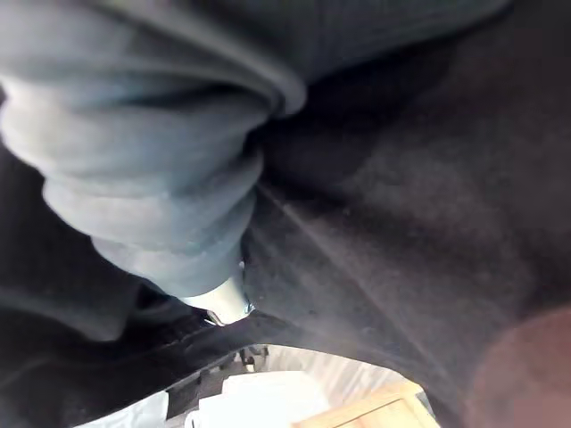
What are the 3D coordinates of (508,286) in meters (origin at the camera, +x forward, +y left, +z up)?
(0.061, -0.052, -0.014)

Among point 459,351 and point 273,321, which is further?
point 273,321

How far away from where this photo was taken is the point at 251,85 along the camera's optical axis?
0.05 metres

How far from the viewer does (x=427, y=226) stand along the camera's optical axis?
7.1 cm

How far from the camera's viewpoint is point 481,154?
0.06 m

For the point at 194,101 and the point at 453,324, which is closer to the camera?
the point at 194,101

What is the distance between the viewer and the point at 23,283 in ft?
0.23

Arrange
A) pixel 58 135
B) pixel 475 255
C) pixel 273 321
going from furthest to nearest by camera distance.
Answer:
1. pixel 273 321
2. pixel 475 255
3. pixel 58 135

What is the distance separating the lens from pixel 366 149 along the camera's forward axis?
73 millimetres

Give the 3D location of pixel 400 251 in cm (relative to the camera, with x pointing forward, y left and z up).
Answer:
(7.3, -3.3, -0.8)

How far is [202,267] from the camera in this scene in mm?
75

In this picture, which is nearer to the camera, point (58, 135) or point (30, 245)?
point (58, 135)

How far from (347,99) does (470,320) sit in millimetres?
63

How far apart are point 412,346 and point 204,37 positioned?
8.9 cm

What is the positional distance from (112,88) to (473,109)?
0.238 ft

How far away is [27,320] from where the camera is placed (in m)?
0.08

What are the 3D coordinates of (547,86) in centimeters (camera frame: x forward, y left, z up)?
(5.4, -5.5, 2.8)

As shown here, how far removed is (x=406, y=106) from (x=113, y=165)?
66mm

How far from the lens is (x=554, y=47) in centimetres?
5.2

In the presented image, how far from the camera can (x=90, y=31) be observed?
1.38 inches

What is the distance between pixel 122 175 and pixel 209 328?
0.10m

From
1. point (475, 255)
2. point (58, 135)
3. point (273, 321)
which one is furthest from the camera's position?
point (273, 321)
